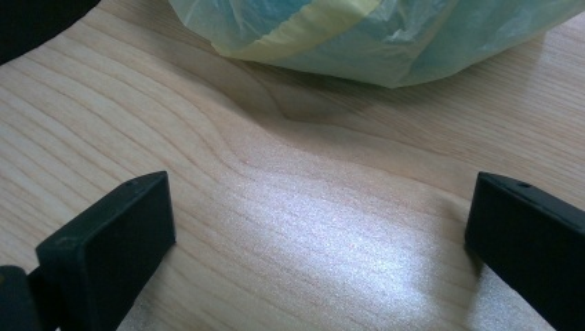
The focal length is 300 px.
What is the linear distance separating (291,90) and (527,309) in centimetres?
10.7

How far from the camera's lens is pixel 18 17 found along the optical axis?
13.1cm

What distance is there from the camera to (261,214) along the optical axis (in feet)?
0.33

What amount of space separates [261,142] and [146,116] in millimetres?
47

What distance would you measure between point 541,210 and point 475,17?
0.07 meters

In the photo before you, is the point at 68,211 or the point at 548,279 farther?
the point at 68,211

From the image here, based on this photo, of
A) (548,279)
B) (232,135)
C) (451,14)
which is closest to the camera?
(548,279)

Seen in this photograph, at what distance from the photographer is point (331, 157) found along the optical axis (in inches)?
4.29

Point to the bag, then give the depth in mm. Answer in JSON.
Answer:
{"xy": [387, 35], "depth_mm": 88}

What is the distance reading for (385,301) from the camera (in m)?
0.09

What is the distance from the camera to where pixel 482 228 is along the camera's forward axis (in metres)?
0.08

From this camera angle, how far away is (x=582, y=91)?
0.399 feet

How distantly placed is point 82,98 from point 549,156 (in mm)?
182

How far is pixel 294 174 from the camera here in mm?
106

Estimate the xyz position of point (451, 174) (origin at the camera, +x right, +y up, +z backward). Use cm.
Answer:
(5.7, -0.3, -10.6)

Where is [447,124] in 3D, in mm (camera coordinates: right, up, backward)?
(60, 16, -115)

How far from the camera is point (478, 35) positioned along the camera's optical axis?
99mm

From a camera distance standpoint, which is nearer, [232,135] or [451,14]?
[451,14]
